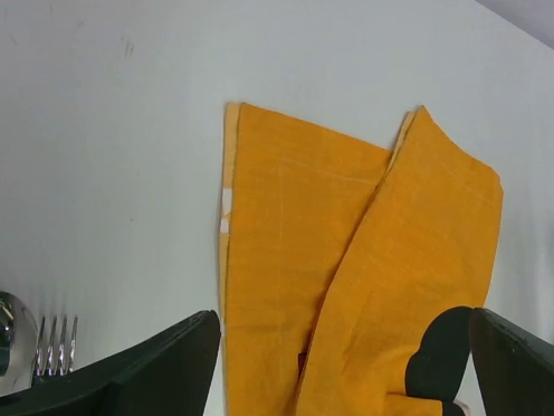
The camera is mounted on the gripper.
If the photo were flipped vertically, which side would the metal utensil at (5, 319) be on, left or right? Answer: left
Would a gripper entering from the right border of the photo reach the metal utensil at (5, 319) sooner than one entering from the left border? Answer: no
